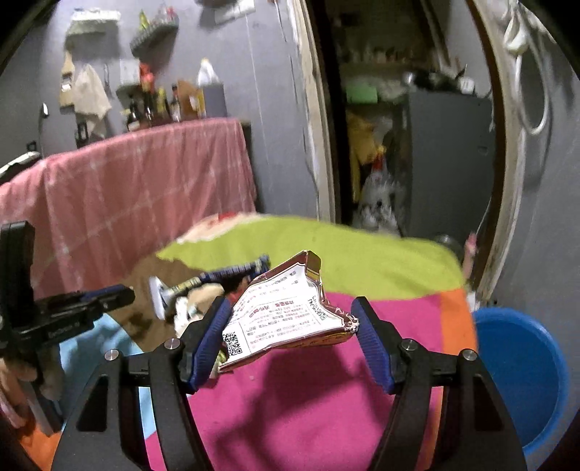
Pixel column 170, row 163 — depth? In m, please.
Its depth is about 0.412 m.

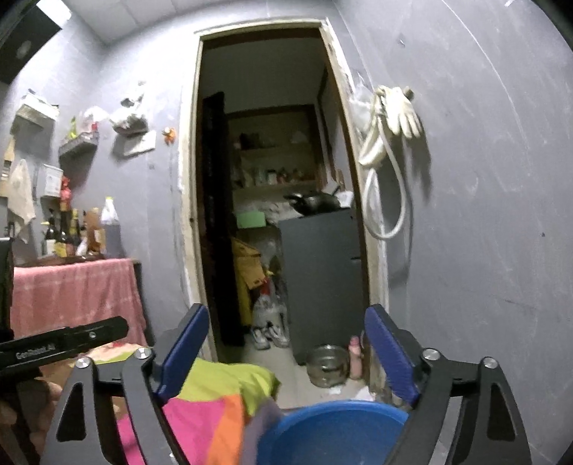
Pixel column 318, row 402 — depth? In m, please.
Its depth is about 0.817 m.

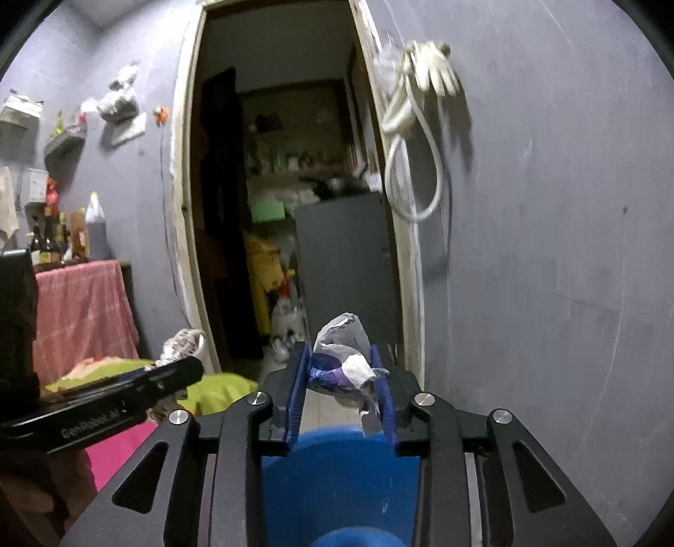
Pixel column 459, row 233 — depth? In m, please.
Its depth is about 0.676 m.

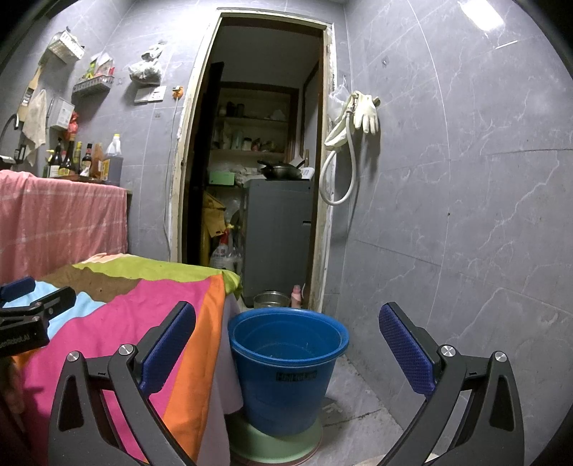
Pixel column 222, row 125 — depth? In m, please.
Its depth is about 2.015 m.

